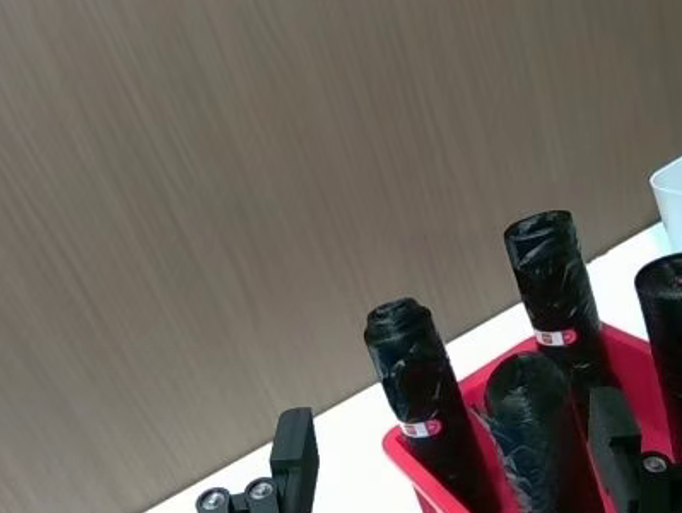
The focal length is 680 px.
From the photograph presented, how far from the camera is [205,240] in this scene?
1.800ft

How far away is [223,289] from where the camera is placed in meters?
0.564

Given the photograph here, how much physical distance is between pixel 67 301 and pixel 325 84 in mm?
255

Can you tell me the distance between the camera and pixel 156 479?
58.8 cm

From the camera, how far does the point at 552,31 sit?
60.5 centimetres

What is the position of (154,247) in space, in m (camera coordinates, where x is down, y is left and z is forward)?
(-0.008, 0.141, 0.536)

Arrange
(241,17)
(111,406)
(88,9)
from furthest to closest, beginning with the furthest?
1. (111,406)
2. (241,17)
3. (88,9)

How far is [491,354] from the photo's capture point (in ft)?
2.013

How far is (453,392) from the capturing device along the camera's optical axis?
15.89 inches

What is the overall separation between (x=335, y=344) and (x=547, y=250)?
257mm

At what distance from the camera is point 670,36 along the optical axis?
0.655 m

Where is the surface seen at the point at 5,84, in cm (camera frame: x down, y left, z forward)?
(-11.7, 22.5, 47.5)

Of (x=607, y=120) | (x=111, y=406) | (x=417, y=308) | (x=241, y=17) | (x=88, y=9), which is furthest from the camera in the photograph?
(x=607, y=120)

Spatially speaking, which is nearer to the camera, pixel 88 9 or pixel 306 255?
pixel 88 9

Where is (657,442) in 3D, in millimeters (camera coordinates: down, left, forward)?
(125, -211, 438)

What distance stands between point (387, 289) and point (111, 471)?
265 millimetres

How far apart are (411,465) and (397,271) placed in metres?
0.233

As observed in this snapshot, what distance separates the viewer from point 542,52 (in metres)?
0.607

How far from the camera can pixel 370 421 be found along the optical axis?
59.2cm

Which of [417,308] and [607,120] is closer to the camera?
[417,308]

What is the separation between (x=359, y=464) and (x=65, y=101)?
347mm

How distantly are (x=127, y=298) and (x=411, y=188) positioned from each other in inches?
9.78
